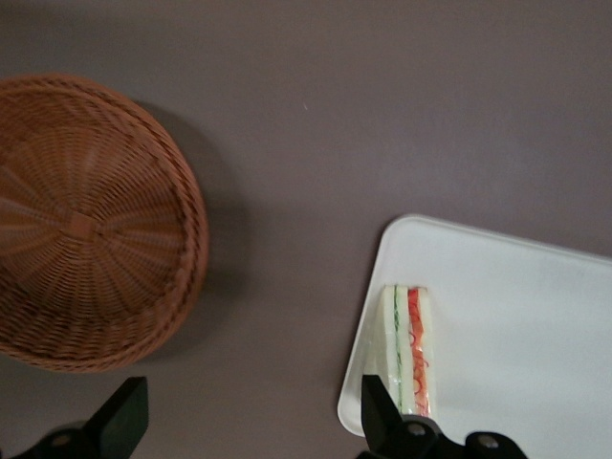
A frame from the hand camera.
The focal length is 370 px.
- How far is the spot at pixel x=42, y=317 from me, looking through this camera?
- It's about 409mm away.
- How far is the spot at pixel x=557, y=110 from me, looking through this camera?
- It's about 383mm away.
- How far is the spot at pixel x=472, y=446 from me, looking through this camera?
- It's about 96mm away.
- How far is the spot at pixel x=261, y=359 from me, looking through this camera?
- It's about 432mm away.
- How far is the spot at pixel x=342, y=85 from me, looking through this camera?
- It's about 384mm away.
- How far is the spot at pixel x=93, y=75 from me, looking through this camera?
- It's about 387mm away.
